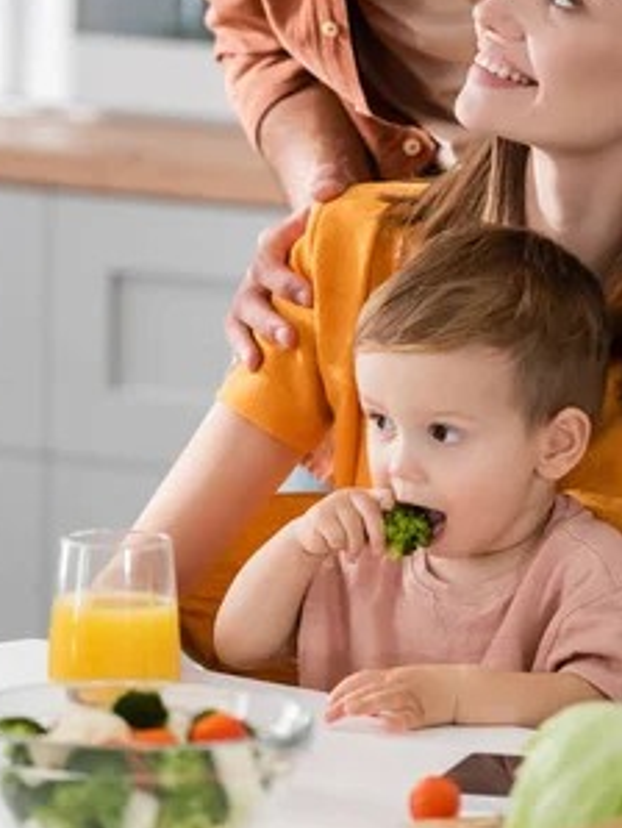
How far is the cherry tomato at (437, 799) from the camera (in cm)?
299.1
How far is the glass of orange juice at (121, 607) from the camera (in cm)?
327.1
